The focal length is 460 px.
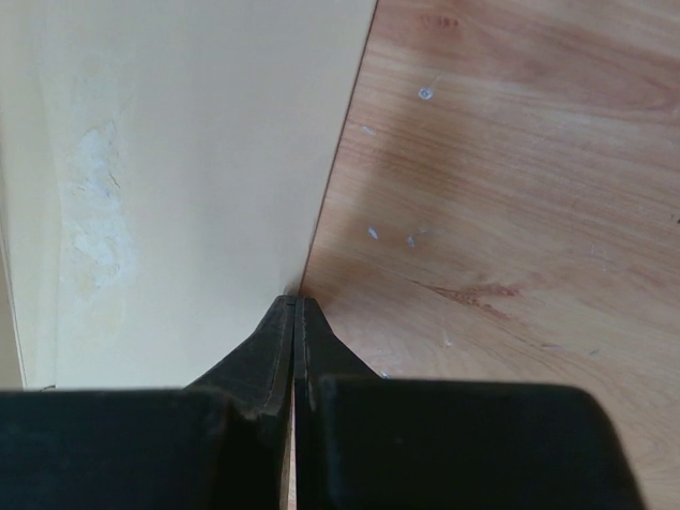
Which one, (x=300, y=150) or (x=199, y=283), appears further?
(x=199, y=283)

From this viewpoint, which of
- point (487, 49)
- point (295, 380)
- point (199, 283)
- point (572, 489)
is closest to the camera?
point (572, 489)

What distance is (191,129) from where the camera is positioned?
126 millimetres

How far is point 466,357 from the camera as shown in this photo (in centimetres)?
15.1

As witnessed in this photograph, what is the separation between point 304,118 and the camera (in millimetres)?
120

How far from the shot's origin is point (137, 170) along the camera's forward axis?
13.4 cm

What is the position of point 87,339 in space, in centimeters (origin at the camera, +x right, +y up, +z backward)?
(-9.9, -3.3, -17.1)

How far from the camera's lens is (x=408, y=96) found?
11.5 cm

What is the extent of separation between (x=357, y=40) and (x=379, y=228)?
0.050 m

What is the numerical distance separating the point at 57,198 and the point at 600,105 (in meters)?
0.157

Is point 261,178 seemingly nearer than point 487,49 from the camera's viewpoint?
No

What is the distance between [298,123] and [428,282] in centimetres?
6.0

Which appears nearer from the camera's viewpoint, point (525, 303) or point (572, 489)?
point (572, 489)

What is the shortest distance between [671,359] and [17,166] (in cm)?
20.7

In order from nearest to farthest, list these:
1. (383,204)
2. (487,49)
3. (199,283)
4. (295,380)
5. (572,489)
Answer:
(572,489), (295,380), (487,49), (383,204), (199,283)

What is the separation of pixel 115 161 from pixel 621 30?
133mm

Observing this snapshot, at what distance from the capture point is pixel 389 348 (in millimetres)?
154

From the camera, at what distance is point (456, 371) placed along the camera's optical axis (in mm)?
154

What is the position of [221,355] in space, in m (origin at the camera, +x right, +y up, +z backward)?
(-0.044, -0.037, -0.166)

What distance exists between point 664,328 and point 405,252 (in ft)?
0.240

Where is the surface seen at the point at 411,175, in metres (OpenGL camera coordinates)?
(0.019, 0.021, -0.125)

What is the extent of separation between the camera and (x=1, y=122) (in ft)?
0.436

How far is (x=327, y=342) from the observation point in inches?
4.02
